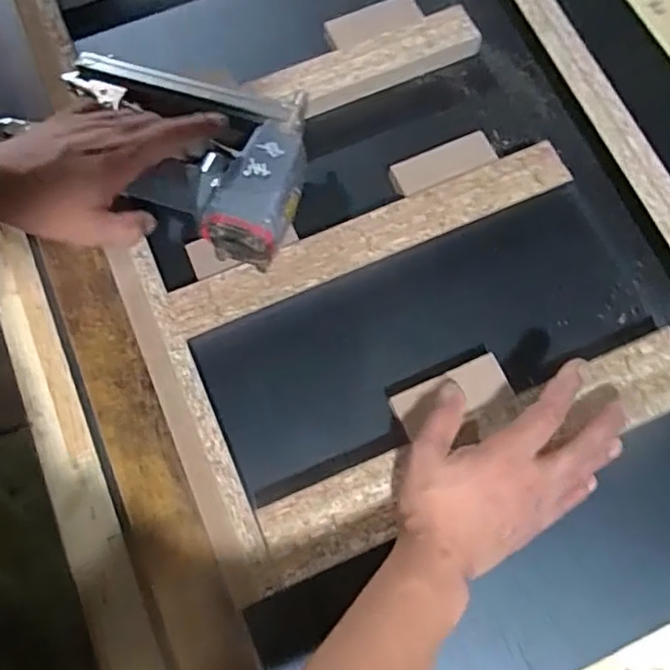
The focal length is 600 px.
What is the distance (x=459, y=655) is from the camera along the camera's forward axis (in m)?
0.386

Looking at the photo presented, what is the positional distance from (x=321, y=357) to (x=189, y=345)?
0.094 meters

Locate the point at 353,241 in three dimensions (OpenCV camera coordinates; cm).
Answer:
(1.3, -6.9, 44.5)

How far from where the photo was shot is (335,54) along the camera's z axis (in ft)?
1.632

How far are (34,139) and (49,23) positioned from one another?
202 millimetres

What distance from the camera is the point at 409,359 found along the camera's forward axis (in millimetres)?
437

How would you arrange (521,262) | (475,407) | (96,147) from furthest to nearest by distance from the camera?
1. (521,262)
2. (475,407)
3. (96,147)

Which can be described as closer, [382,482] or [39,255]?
[382,482]

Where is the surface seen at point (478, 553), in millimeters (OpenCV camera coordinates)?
(85, 130, 356)

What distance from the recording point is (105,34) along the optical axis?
538 millimetres

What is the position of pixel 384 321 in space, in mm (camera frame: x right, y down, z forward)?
(36, -10, 441)

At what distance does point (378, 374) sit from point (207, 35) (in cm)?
36.3

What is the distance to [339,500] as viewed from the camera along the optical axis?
0.389 meters

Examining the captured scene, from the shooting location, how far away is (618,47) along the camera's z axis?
0.560 meters

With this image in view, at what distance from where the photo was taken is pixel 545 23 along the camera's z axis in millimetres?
505

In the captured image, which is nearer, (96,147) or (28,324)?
(96,147)

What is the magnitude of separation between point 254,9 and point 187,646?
0.527m

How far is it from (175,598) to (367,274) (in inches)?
9.92

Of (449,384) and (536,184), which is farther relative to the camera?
(536,184)

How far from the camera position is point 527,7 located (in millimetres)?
511

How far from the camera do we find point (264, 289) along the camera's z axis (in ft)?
1.429

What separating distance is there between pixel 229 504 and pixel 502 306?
0.239 meters

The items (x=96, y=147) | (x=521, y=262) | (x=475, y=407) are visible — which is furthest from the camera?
(x=521, y=262)
